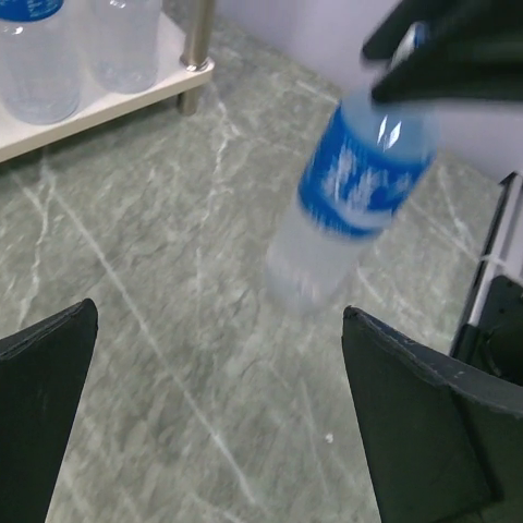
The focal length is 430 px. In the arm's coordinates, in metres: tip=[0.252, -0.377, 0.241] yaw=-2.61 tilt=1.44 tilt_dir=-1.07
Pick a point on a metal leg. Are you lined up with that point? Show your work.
Metal leg: at (194, 57)
Where the gripper would land if lowered vertically: (163, 432)
Gap right in the picture: about -0.013 m, after correcting for the viewing angle (in raw pixels, the point is right of the landing spot)
Gap up in the picture: about 0.347 m
Picture right, in the arm's axes = (cos(yaw), sin(yaw)) = (cos(-2.61), sin(-2.61)) = (-0.862, -0.507)
Picture up, in the arm's axes = (-sin(yaw), cos(yaw)) = (0.507, -0.862)
Move = gap right * picture right + gap up * picture up = -0.013 * (-0.862, -0.507) + 0.347 * (0.507, -0.862) = (0.187, -0.293) m
Goal = tip + move = (0.252, -0.377) + (0.187, -0.293) = (0.439, -0.670) m
Length of the move = sqrt(0.187^2 + (-0.293)^2) = 0.348 m
Lined up (within 0.02 m)? 0.348 >= 0.02, so no
